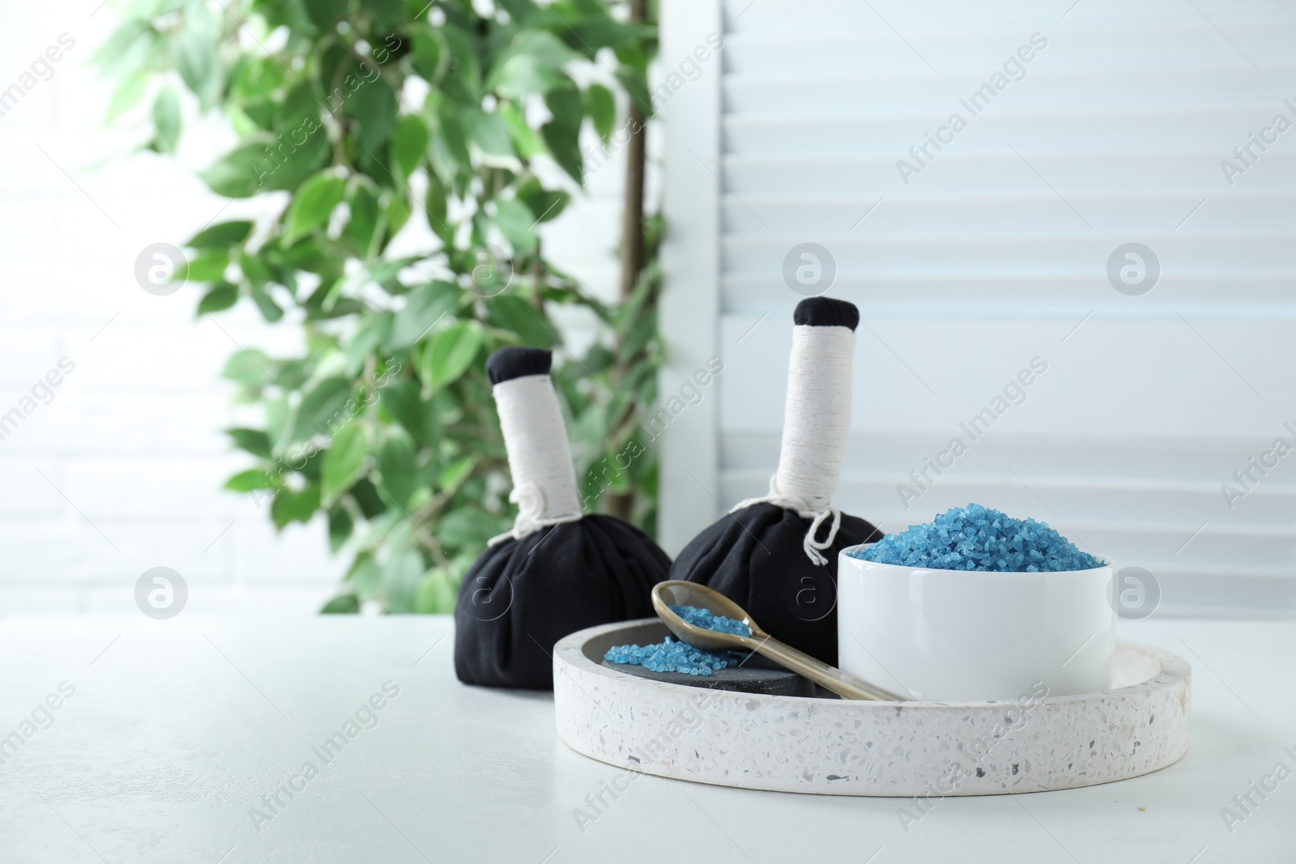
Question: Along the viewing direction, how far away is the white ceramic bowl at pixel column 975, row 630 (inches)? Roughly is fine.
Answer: 24 in.

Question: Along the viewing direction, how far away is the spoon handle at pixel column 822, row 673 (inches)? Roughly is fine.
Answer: 25 in.

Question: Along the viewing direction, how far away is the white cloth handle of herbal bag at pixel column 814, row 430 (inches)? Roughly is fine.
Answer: 27 in.

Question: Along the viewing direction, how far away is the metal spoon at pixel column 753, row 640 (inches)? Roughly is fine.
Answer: 25 in.

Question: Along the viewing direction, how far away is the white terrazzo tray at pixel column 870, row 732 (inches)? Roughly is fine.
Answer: 23 in.

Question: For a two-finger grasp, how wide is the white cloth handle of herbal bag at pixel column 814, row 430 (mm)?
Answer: About 26 mm across.

